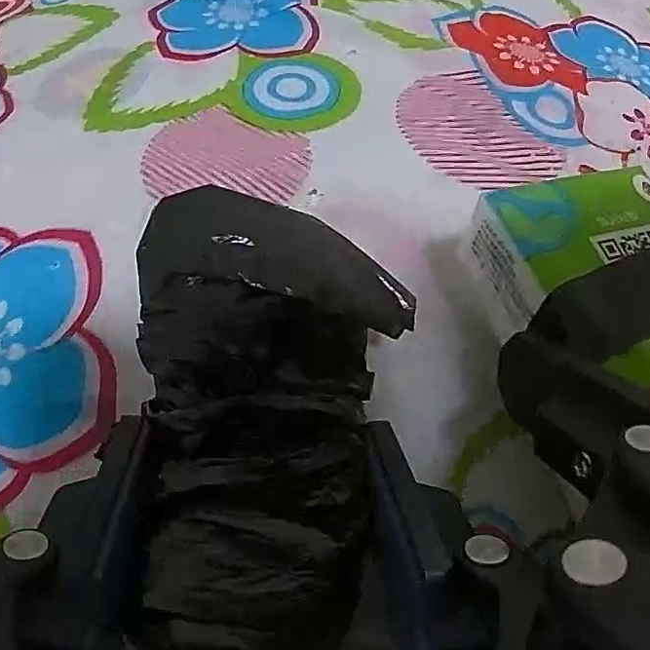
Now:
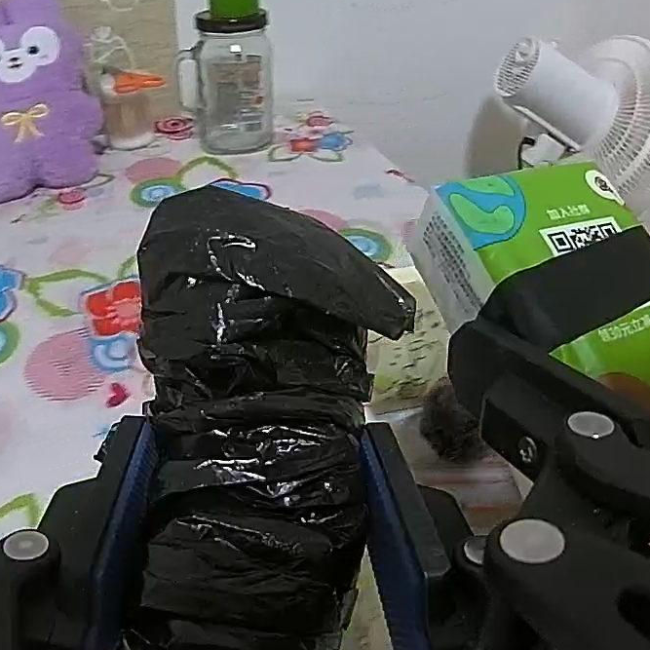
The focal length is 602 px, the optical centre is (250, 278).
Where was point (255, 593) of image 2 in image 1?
on the gripper
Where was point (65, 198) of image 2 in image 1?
out of view
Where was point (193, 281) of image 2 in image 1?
moved
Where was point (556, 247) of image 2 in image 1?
moved
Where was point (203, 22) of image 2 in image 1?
out of view
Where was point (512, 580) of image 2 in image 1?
on the gripper
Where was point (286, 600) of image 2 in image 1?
on the gripper
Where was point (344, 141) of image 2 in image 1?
out of view
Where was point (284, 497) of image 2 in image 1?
moved
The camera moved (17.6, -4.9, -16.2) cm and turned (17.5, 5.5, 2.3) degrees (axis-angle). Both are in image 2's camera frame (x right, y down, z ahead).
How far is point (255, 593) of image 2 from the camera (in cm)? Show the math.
Match in image 1: it moves with the camera, so can't triangulate
Estimated depth ≈ 8.2 cm
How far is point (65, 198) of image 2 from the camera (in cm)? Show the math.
Match in image 1: out of view, so can't triangulate
Estimated depth ≈ 55.5 cm
